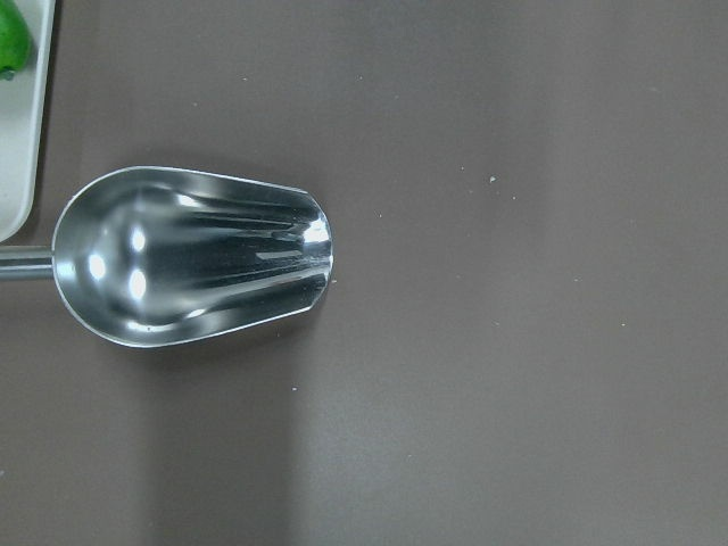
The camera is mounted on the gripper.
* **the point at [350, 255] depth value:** 0.326m
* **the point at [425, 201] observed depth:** 0.323m
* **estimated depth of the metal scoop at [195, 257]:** 0.307m
